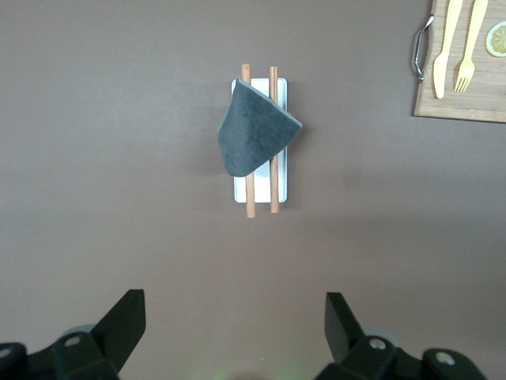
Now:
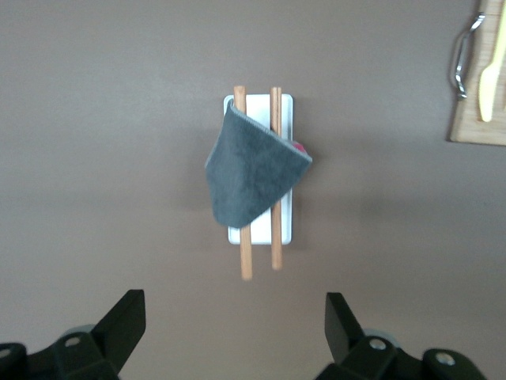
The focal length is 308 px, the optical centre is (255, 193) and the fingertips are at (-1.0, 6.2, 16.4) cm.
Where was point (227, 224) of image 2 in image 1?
[235, 174]
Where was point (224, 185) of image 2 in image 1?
[233, 142]
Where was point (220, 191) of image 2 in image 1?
[230, 148]
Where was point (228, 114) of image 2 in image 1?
[236, 85]
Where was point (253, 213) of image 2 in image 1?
[256, 162]
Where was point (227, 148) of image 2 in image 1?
[235, 113]
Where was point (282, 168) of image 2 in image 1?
[278, 129]
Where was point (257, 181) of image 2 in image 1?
[259, 137]
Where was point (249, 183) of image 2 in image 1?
[253, 138]
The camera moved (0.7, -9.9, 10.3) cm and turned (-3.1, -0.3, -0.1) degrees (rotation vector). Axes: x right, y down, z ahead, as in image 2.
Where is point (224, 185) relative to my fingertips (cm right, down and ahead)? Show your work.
In image 1: (233, 142)
Lens distortion: small
With the camera's turn undone = (233, 142) rotated by (3.1, 0.3, 0.1) degrees = (235, 125)
Shift in y = 125 - 185 = -60 px
Pixels from centre = 125 - 193 = -68 px
Depth = (focal length * move down - pixels from centre * move ahead) / shift = (308 * (-9.9) - (-68) * 10.3) / (-60) = (-3049.2 - (-700.4)) / (-60) = -2348.8 / (-60) = 39.1 cm
Right of the camera = (x - centre x) * depth / focal length = (224 - 255) * 39.1 / 308 = -3.9 cm
Down from the camera = (y - centre y) * depth / focal length = (185 - 193) * 39.1 / 308 = -1.0 cm
From the fingertips = (right, down, depth) - fingertips = (-3.9, -1.0, 39.1) - (-1.0, 6.2, 16.4) = (-2.9, -7.2, 22.7) cm
Would the fingertips close on that exact spot? no
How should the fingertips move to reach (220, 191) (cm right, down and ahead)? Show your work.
In image 1: (230, 148)
Lens distortion: small
With the camera's turn undone = (230, 148) rotated by (3.1, 0.3, 0.1) degrees = (231, 131)
Shift in y = 131 - 191 = -60 px
Pixels from centre = 131 - 193 = -62 px
Depth = (focal length * move down - pixels from centre * move ahead) / shift = (308 * (-9.9) - (-62) * 10.3) / (-60) = (-3049.2 - (-638.6)) / (-60) = -2410.6 / (-60) = 40.2 cm
Right of the camera = (x - centre x) * depth / focal length = (220 - 255) * 40.2 / 308 = -4.6 cm
Down from the camera = (y - centre y) * depth / focal length = (191 - 193) * 40.2 / 308 = -0.3 cm
From the fingertips = (right, down, depth) - fingertips = (-4.6, -0.3, 40.2) - (-1.0, 6.2, 16.4) = (-3.6, -6.5, 23.8) cm
Would the fingertips close on that exact spot? no
